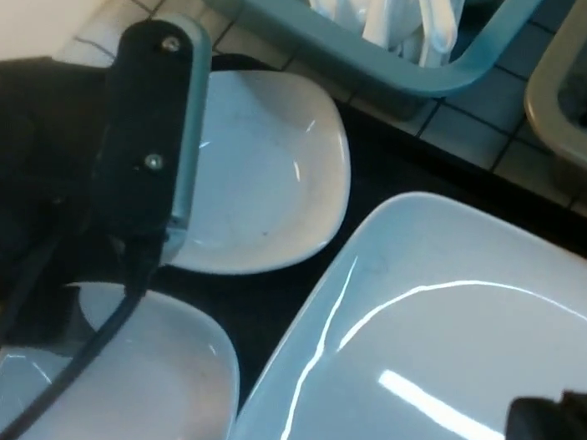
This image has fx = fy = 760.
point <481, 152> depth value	44.8 centimetres.
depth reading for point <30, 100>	24.5 centimetres.
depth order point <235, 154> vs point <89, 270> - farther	Point <235, 154>.
